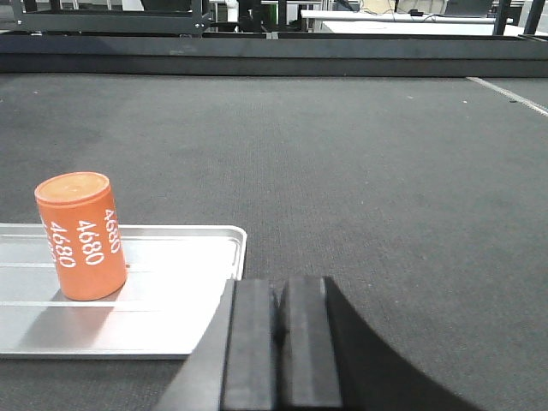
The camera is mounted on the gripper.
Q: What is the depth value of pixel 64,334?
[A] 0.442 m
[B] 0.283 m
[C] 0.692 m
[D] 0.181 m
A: [B]
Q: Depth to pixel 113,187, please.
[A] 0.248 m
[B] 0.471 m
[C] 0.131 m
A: [B]
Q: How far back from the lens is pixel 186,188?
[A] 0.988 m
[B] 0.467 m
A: [B]
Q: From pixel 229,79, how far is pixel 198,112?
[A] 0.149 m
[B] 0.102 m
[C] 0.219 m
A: [C]
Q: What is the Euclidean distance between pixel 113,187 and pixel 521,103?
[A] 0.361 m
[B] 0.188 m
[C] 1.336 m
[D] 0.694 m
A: [D]
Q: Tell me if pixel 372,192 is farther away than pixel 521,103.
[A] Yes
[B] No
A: [B]
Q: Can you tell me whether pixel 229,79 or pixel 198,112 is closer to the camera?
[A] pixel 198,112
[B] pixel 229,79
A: [A]
